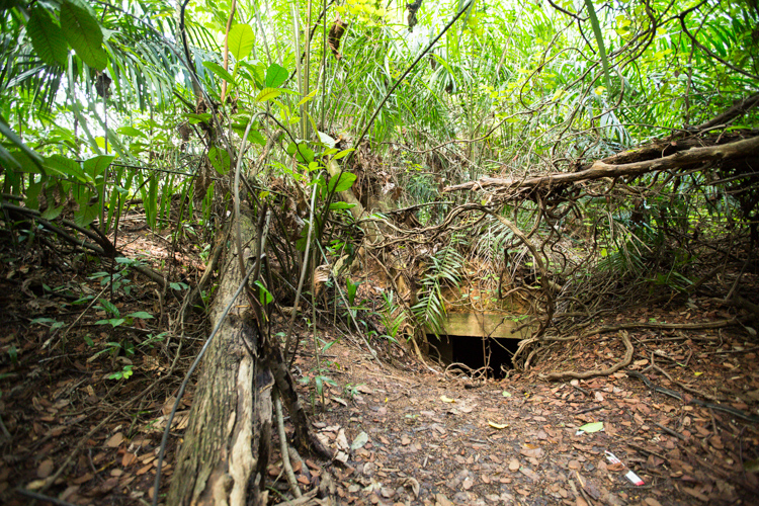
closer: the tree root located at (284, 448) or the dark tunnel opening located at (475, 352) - The tree root.
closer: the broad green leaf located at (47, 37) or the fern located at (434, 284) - The broad green leaf.
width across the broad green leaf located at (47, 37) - 9 cm.
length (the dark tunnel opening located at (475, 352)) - 76 cm.
